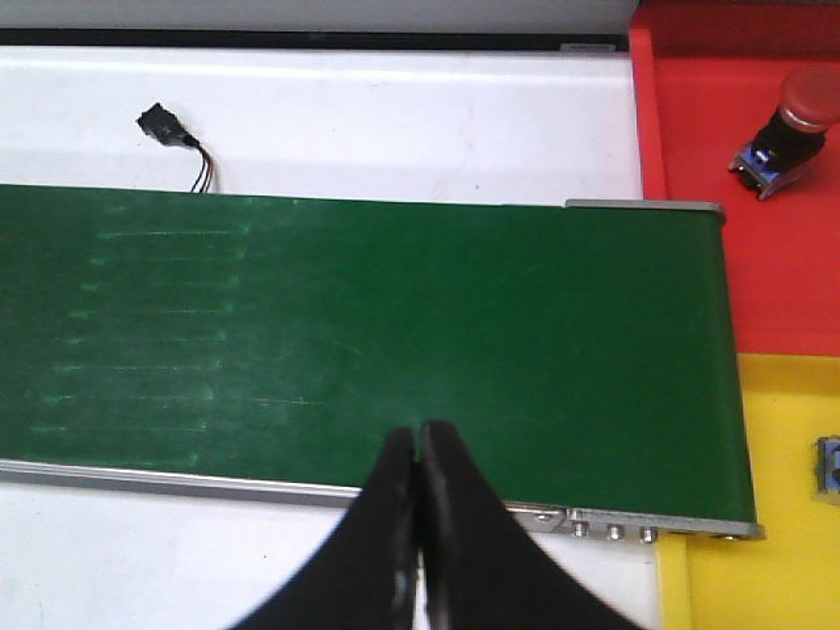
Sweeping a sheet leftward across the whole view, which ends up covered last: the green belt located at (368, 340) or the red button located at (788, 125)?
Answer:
the green belt
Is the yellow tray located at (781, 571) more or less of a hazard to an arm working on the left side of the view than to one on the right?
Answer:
less
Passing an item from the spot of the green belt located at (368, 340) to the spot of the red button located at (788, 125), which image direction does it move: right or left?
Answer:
right
